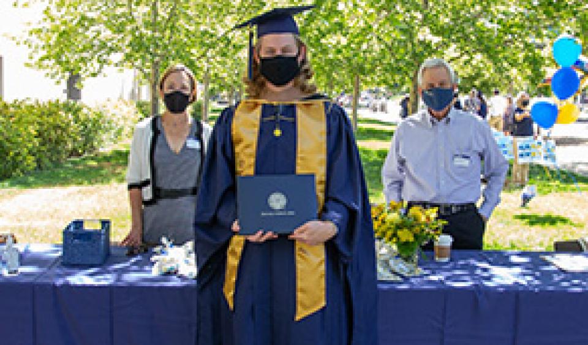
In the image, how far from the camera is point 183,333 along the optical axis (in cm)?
342

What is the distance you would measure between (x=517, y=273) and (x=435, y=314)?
23.3 inches

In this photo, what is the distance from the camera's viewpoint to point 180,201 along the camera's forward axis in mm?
4148

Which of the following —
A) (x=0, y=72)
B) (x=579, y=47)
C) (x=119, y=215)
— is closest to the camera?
(x=579, y=47)

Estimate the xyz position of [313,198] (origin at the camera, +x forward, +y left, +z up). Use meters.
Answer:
(2.58, -0.07, -0.10)

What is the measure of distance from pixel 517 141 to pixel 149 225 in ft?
30.2

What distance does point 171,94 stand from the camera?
13.6 ft

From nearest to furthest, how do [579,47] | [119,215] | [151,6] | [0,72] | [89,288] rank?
1. [89,288]
2. [579,47]
3. [119,215]
4. [151,6]
5. [0,72]

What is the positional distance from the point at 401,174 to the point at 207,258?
190cm

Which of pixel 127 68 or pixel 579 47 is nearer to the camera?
pixel 579 47

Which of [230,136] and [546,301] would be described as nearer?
[230,136]

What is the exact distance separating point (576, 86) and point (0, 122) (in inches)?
368

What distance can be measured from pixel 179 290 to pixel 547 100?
6.32 metres

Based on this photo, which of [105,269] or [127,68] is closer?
[105,269]

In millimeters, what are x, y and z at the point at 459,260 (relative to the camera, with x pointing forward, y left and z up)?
(3979, -952, -505)

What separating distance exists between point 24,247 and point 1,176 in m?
9.07

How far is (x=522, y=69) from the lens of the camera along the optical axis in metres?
12.3

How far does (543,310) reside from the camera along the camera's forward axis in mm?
3475

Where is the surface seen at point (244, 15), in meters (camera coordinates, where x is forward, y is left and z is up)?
(14.52, 1.05, 3.30)

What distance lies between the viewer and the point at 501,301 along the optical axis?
345cm

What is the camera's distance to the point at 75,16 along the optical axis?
13.8 metres

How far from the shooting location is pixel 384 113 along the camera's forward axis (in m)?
55.9

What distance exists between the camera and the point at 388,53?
1331 centimetres
